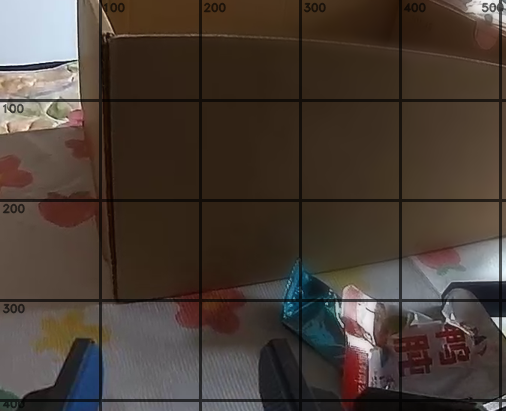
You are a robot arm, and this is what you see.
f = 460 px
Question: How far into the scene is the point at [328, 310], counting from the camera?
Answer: 19.4 centimeters

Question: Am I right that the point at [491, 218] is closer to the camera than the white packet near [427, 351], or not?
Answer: No

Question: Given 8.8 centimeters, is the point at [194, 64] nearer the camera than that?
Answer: No

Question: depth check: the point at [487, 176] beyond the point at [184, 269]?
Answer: Yes

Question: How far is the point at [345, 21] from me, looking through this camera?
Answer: 40.5 centimeters

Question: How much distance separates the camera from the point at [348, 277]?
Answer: 23.9 centimeters

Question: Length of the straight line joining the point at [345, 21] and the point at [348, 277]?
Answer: 27.0 centimeters

